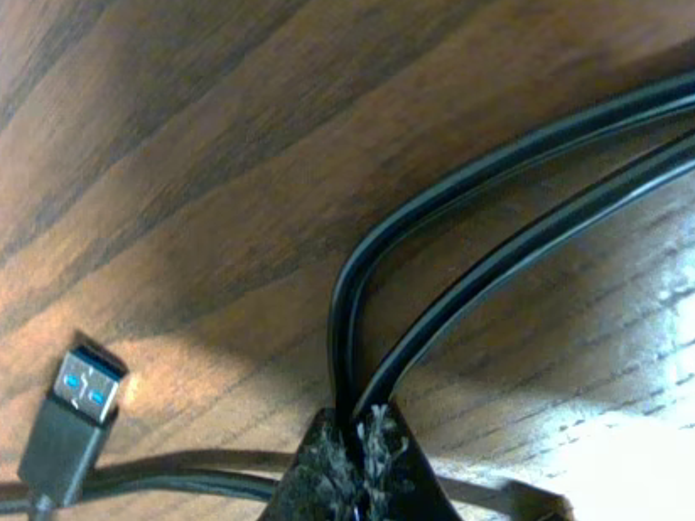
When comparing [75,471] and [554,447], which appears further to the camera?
[75,471]

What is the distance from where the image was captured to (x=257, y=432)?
0.352 ft

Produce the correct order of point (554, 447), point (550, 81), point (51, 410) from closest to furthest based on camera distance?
point (550, 81) → point (554, 447) → point (51, 410)

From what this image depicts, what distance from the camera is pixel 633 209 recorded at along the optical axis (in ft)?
0.230

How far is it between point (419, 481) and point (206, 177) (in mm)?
55

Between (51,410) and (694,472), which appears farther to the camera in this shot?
(51,410)

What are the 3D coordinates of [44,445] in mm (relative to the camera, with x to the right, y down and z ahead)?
(-67, 41, 120)

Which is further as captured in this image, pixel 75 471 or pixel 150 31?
pixel 75 471

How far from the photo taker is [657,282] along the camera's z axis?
73 mm

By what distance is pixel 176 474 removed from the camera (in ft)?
0.388

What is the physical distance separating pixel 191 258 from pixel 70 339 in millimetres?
40

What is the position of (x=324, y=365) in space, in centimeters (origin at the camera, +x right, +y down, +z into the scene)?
(-0.4, 1.8, 9.5)

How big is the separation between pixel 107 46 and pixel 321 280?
49 millimetres

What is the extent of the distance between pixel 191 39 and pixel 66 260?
0.051m

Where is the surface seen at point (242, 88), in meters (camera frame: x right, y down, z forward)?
(-0.015, -0.025, 0.080)

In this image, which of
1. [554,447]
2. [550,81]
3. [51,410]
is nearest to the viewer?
[550,81]

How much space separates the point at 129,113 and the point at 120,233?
0.072 ft

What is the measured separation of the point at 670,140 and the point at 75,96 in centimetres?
8.8

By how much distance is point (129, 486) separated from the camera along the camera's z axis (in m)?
0.124

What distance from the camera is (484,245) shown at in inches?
3.06

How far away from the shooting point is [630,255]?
7.2cm

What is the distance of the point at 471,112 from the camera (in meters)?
0.071

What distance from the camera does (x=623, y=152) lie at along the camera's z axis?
68 mm
